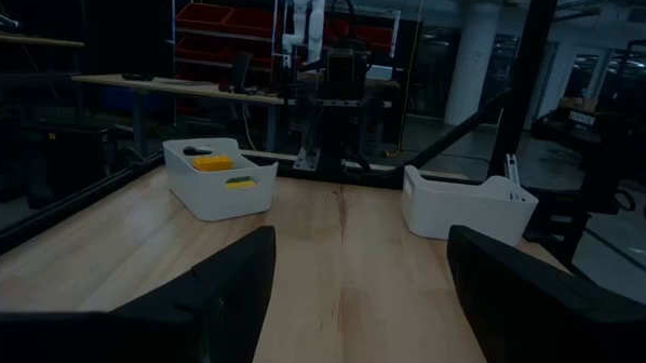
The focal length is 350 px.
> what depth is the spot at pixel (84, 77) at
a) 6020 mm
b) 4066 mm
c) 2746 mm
c) 2746 mm
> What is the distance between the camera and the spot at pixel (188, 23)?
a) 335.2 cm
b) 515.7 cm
a) 335.2 cm
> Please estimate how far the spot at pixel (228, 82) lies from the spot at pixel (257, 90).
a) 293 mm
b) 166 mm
a) 293 mm
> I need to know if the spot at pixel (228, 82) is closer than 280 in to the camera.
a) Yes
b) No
a) Yes
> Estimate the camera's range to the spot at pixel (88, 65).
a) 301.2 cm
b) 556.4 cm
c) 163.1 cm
a) 301.2 cm
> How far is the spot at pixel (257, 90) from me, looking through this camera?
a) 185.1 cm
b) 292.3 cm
b) 292.3 cm
